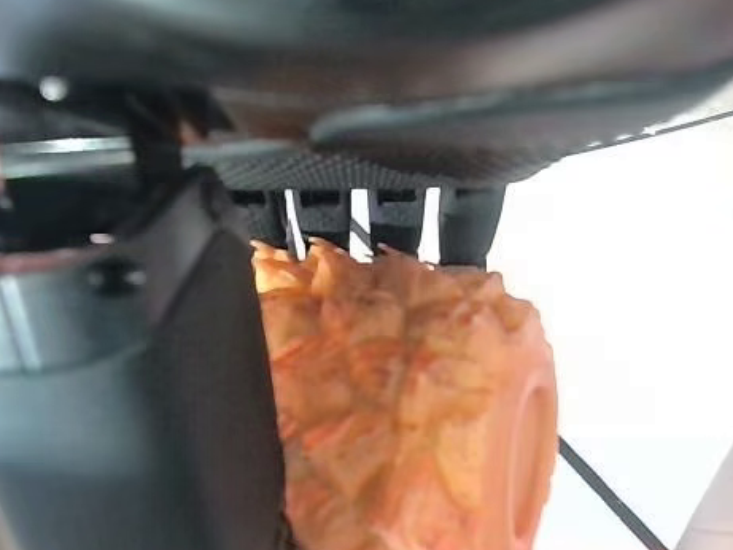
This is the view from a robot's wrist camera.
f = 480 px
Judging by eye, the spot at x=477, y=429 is 8.9 centimetres from the camera.
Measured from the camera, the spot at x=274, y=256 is 12.4 centimetres away.
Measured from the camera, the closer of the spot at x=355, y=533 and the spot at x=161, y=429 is the spot at x=161, y=429.
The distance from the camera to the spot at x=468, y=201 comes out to 11.9 centimetres.
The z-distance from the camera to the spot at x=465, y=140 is 6.1 centimetres.
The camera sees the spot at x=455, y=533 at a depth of 8.8 centimetres.
